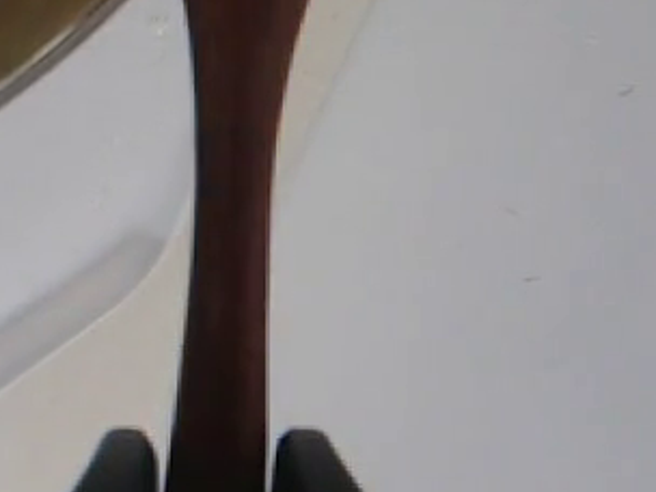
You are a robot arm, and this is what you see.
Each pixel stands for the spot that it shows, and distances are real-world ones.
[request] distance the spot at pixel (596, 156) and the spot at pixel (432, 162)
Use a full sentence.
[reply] In the real scene, the spot at pixel (596, 156) and the spot at pixel (432, 162) are separated by 7.8 centimetres, point to point.
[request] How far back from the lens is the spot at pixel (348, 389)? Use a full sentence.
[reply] The distance between the camera and the spot at pixel (348, 389) comes out to 59.4 centimetres.
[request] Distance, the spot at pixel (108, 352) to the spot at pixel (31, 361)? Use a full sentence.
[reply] Measured in 3D, the distance from the spot at pixel (108, 352) to the spot at pixel (31, 361) is 10.0 centimetres.
